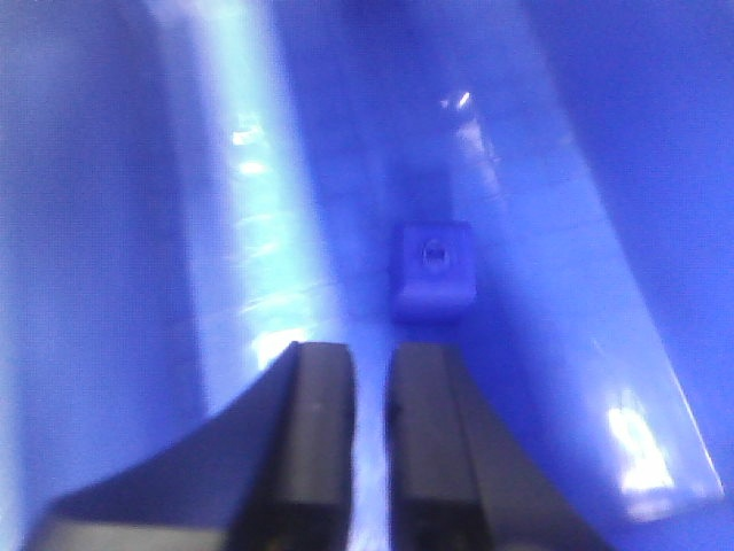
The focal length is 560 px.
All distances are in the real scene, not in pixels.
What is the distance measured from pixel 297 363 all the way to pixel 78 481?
14.0cm

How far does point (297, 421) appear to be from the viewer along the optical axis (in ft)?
0.28

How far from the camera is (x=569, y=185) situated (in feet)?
1.33

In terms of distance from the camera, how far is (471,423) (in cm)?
8.5

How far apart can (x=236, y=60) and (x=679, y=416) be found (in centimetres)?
40.2

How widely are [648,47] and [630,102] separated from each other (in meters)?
0.04

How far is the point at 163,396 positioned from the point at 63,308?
113 mm

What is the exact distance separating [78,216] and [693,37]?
316 millimetres

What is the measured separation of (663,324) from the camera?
13.77 inches

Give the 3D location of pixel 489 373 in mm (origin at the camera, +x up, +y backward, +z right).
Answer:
(-76, -354, 85)

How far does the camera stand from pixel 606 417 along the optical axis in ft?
1.11

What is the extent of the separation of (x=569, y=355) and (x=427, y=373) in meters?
0.29

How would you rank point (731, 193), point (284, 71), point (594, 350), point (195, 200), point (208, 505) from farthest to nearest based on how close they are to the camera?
point (284, 71)
point (195, 200)
point (594, 350)
point (731, 193)
point (208, 505)

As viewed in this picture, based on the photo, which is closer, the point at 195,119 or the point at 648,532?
the point at 648,532

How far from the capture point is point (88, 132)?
32.4cm

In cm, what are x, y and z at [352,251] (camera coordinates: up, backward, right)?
(0.0, -39.4, 0.0)

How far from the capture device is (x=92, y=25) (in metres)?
0.37

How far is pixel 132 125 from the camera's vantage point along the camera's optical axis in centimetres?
39.7

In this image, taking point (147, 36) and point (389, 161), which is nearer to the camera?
point (389, 161)

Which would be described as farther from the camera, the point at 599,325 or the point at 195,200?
the point at 195,200

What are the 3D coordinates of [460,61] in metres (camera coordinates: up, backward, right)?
(0.153, -0.456, 0.086)

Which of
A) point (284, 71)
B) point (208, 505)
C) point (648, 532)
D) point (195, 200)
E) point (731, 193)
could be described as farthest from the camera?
point (284, 71)

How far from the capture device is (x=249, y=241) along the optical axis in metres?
0.40
